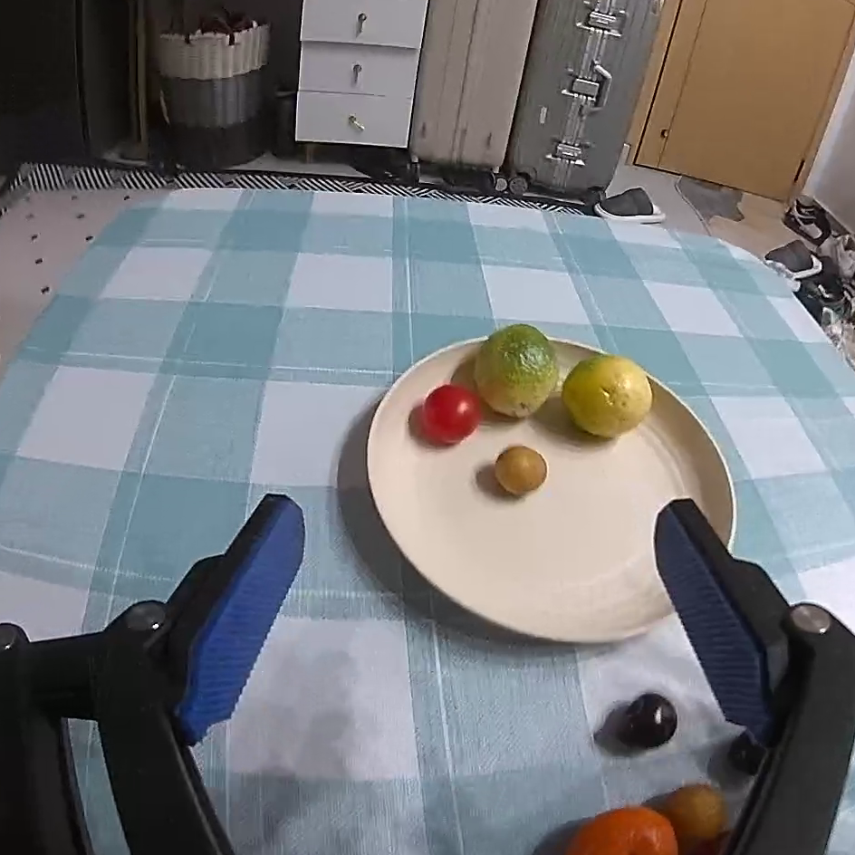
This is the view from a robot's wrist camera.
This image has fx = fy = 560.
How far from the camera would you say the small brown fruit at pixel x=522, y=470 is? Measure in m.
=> Approx. 0.27m.
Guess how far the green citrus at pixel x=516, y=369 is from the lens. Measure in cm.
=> Approx. 30cm.
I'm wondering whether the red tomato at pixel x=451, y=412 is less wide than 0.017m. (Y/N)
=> N.
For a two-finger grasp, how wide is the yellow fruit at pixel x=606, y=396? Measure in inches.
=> Approx. 2in.
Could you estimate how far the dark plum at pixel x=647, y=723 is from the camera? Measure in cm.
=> Approx. 18cm.
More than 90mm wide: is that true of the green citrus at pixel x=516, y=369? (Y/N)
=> N.
